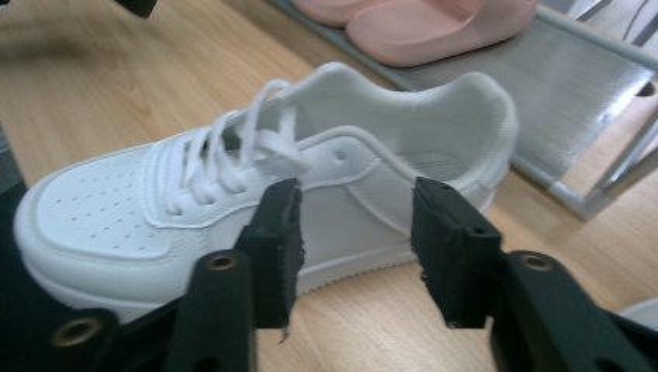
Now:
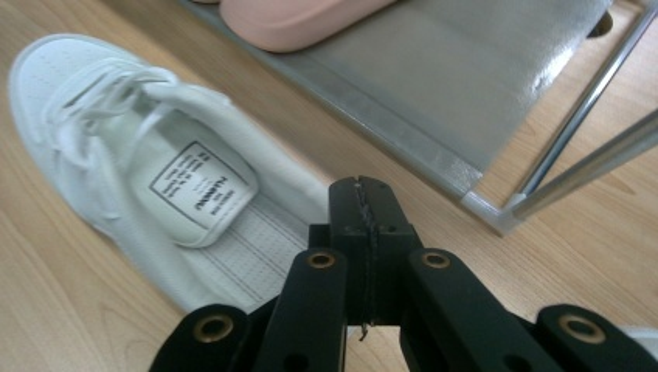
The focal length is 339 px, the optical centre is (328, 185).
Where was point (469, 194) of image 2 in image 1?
[556, 184]
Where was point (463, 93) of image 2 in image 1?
[540, 116]
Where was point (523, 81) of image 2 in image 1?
[590, 115]
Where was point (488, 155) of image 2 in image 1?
[566, 161]
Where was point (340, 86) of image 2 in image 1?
hidden
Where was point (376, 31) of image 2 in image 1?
[465, 65]
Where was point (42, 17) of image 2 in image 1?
[194, 17]
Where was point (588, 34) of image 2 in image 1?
[637, 94]
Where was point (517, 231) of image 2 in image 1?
[598, 221]
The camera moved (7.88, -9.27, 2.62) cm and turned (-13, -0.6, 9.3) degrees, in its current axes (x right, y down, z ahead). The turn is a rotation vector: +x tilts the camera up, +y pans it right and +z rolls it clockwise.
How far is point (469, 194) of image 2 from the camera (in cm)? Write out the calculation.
Match in image 1: (556, 184)
Lens distortion: small
With the camera's turn undone = (556, 184) rotated by (13, 0.6, -9.3) degrees = (561, 66)
Shift in y = 66 − 194 = -128 px
Pixels from centre = 66 − 185 = -119 px
Depth = (focal length × move down − pixels from centre × move ahead) ÷ shift = (339 × (-9.27) − (-119) × 2.62) ÷ (-128) = (-3142.53 − (-311.78)) ÷ (-128) = -2830.75 ÷ (-128) = 22.1 cm
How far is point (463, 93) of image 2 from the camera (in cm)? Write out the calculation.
Match in image 1: (540, 116)
Lens distortion: small
With the camera's turn undone = (540, 116) rotated by (13, 0.6, -9.3) degrees = (542, -8)
Shift in y = -8 − 93 = -101 px
Pixels from centre = -8 − 185 = -193 px
Depth = (focal length × move down − pixels from centre × move ahead) ÷ shift = (339 × (-9.27) − (-193) × 2.62) ÷ (-101) = (-3142.53 − (-505.66)) ÷ (-101) = -2636.87 ÷ (-101) = 26.1 cm
